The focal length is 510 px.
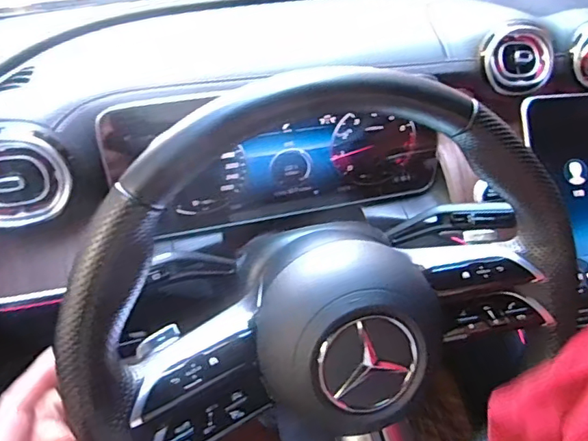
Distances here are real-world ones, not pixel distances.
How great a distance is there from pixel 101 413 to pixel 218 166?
26.8cm

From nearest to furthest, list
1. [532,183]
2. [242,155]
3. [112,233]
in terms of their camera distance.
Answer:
[112,233] < [532,183] < [242,155]

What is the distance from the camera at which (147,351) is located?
15.50 inches

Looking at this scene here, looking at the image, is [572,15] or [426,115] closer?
[426,115]

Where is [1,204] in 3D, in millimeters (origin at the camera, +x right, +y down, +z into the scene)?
(-245, -15, 491)

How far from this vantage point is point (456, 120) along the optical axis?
0.330m

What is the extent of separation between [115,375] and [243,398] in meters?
0.087

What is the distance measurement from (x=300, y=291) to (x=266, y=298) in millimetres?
26

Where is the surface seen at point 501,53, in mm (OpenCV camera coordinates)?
(246, -198, 569)

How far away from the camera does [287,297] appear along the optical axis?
14.88 inches

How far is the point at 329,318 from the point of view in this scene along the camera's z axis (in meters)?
0.346

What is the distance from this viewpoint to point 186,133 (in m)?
0.317

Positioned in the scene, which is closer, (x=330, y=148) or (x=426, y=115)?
(x=426, y=115)

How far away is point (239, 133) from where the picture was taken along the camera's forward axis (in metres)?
0.334

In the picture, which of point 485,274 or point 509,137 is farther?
point 485,274

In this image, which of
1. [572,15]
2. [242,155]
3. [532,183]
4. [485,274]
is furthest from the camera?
[572,15]

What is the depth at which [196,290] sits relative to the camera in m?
0.609

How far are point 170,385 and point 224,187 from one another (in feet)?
0.798

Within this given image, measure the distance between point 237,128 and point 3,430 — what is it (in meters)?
0.226

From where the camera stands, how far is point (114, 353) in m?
0.345

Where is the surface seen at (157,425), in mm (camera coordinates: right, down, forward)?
(-84, 131, 355)

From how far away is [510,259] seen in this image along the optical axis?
382 millimetres

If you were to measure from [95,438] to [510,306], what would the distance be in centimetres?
29.8
